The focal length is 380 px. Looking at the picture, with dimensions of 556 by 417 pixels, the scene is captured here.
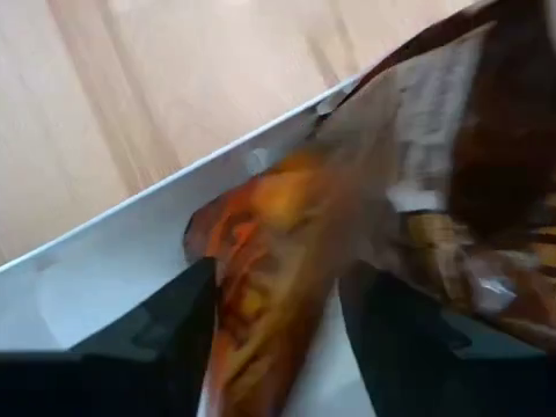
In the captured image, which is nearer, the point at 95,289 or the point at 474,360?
the point at 474,360

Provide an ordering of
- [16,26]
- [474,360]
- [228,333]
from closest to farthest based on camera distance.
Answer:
[474,360], [228,333], [16,26]

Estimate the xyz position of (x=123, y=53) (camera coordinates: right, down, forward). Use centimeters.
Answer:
(-6.8, -6.8, 15.8)

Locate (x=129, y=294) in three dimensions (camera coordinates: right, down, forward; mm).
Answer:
(-68, 39, 167)

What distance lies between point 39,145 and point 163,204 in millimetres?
59

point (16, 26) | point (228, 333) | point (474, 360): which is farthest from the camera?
point (16, 26)

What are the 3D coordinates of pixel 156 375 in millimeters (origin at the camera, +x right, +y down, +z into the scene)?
(-18, 24, 53)

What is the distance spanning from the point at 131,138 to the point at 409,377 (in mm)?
141

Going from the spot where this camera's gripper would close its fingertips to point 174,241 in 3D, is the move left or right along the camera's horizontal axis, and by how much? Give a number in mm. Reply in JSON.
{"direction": "left", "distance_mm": 49}

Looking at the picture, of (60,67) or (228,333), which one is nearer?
(228,333)

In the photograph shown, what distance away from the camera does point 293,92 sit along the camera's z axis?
0.174 metres

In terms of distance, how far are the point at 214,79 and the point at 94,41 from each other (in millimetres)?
54

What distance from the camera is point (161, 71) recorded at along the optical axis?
0.532ft

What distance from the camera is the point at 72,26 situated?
0.503 feet

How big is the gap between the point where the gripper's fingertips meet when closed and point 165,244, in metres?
0.079

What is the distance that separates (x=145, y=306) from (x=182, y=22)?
0.136 meters

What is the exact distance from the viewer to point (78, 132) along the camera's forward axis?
15.8 cm

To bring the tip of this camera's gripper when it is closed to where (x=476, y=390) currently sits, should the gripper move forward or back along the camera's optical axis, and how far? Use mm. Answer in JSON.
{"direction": "back", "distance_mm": 50}

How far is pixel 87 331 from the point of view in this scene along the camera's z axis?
164mm

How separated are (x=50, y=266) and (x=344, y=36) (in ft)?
0.559

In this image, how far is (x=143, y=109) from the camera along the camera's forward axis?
16.2 cm

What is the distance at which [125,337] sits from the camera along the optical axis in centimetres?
5.9

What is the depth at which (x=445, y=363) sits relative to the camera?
0.067 meters

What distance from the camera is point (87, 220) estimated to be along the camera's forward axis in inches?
6.41

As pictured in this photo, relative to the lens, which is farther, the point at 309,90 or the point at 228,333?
the point at 309,90

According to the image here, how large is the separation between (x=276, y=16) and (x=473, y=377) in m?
0.159

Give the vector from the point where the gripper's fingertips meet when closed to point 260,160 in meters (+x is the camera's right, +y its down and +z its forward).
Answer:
(-0.010, -0.040, 0.062)
